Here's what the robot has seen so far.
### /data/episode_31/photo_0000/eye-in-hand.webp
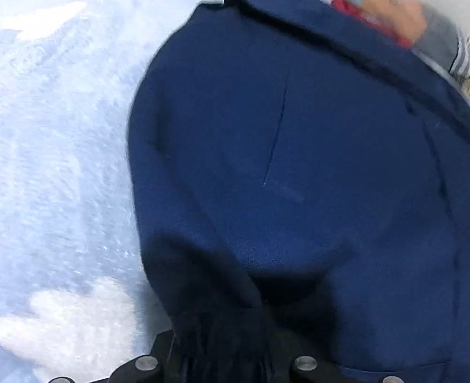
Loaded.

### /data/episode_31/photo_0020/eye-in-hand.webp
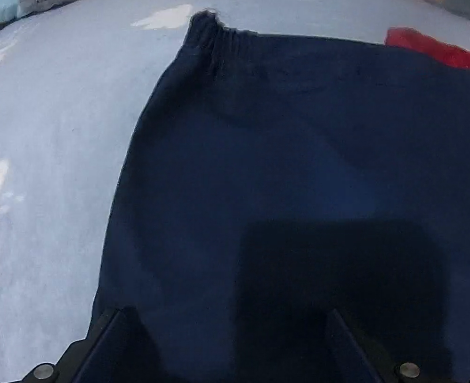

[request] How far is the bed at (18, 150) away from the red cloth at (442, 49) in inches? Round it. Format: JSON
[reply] {"answer_in": 17}
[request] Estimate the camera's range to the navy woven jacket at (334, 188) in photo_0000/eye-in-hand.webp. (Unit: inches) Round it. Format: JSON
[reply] {"answer_in": 6}
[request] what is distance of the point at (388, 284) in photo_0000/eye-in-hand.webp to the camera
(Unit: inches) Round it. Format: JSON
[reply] {"answer_in": 6}
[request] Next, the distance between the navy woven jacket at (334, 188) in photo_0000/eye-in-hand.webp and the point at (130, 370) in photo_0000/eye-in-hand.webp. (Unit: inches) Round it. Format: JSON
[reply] {"answer_in": 6}
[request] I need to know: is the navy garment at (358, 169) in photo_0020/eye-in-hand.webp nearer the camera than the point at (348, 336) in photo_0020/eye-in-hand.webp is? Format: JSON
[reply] {"answer": false}
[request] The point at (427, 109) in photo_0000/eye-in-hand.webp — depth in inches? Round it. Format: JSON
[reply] {"answer_in": 11}
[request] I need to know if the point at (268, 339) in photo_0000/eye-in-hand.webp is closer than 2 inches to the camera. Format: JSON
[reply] {"answer": false}
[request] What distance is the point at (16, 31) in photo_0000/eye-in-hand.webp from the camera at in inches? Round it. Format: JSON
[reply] {"answer_in": 7}
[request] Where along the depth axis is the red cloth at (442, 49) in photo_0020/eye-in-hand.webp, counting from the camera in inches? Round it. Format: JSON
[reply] {"answer_in": 9}
